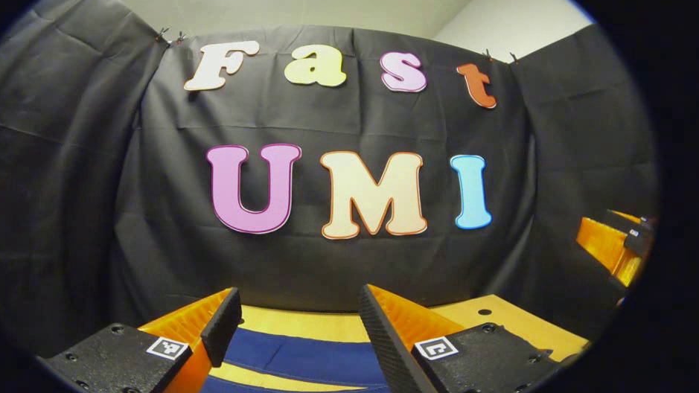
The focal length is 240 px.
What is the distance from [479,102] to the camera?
47.9cm

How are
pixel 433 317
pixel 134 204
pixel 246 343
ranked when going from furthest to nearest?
pixel 134 204 → pixel 246 343 → pixel 433 317

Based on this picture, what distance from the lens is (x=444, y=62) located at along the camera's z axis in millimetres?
481

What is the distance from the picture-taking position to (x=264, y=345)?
10.42 inches

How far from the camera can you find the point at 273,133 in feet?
1.361

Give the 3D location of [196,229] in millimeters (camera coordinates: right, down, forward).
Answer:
(-311, 82, 414)

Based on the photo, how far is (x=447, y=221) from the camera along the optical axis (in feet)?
1.492

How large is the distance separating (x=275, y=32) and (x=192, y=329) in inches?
24.88

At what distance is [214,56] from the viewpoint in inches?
15.52

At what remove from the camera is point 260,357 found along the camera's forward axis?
9.13 inches

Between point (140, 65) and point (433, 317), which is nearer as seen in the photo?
point (433, 317)

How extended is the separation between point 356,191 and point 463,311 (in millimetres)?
360

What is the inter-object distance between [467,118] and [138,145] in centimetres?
76.4

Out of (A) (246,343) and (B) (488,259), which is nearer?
(A) (246,343)

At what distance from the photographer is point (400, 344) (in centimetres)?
7.5

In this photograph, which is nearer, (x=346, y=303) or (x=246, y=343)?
(x=246, y=343)

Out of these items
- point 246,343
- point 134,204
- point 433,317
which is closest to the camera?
point 433,317

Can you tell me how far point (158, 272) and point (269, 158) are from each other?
0.414 m

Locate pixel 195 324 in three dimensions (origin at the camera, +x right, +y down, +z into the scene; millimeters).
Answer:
(-64, 66, 75)

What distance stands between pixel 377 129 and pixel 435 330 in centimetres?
40.9

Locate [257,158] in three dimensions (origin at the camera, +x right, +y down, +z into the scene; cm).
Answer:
(-16.9, -8.0, 41.5)

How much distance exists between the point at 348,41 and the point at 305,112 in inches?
9.75

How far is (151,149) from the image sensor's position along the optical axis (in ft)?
1.262
